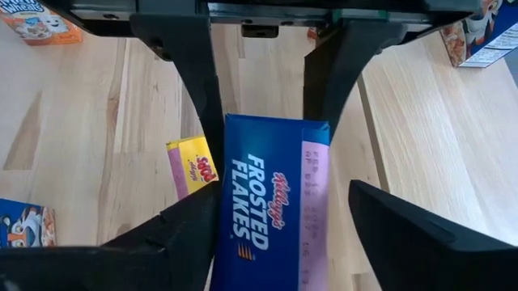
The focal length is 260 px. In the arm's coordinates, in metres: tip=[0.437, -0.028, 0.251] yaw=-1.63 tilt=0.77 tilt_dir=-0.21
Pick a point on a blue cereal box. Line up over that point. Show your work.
Blue cereal box: pixel (272, 247)
Where the gripper would land: (289, 190)
Error right in the image ~ -0.010 m
Error up in the image ~ -0.024 m
Image right, in the arm's axes = (cos(yaw), sin(yaw)) = (cos(-1.63), sin(-1.63)) = (-0.059, -0.998)
Image up, in the arm's axes = (-sin(yaw), cos(yaw)) = (0.998, -0.059)
Move = error right * image right + error up * image up = -0.010 * (-0.059, -0.998) + (-0.024) * (0.998, -0.059) = (-0.023, 0.011) m
New position = tip + move = (0.437, -0.028) + (-0.023, 0.011) = (0.414, -0.017) m
Length of the move = sqrt((-0.023)**2 + 0.011**2) = 0.025 m
Lined up before the move (within 0.02 m)? 0.025 >= 0.02, so no
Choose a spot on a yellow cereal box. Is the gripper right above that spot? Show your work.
Yellow cereal box: pixel (193, 168)
Where the gripper would land: (289, 190)
Error right in the image ~ -0.057 m
Error up in the image ~ 0.047 m
Image right, in the arm's axes = (cos(yaw), sin(yaw)) = (cos(-1.63), sin(-1.63)) = (-0.059, -0.998)
Image up, in the arm's axes = (-sin(yaw), cos(yaw)) = (0.998, -0.059)
Move = error right * image right + error up * image up = -0.057 * (-0.059, -0.998) + 0.047 * (0.998, -0.059) = (0.050, 0.054) m
New position = tip + move = (0.437, -0.028) + (0.050, 0.054) = (0.487, 0.026) m
Length of the move = sqrt(0.050**2 + 0.054**2) = 0.074 m
Lined up (within 0.02 m)? 0.074 >= 0.02, so no
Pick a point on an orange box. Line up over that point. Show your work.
Orange box: pixel (40, 27)
Where the gripper would land: (289, 190)
Error right in the image ~ -0.295 m
Error up in the image ~ 0.266 m
Image right, in the arm's axes = (cos(yaw), sin(yaw)) = (cos(-1.63), sin(-1.63)) = (-0.059, -0.998)
Image up, in the arm's axes = (-sin(yaw), cos(yaw)) = (0.998, -0.059)
Move = error right * image right + error up * image up = -0.295 * (-0.059, -0.998) + 0.266 * (0.998, -0.059) = (0.283, 0.279) m
New position = tip + move = (0.437, -0.028) + (0.283, 0.279) = (0.720, 0.251) m
Length of the move = sqrt(0.283**2 + 0.279**2) = 0.397 m
Lined up before the move (within 0.02 m)? 0.397 >= 0.02, so no
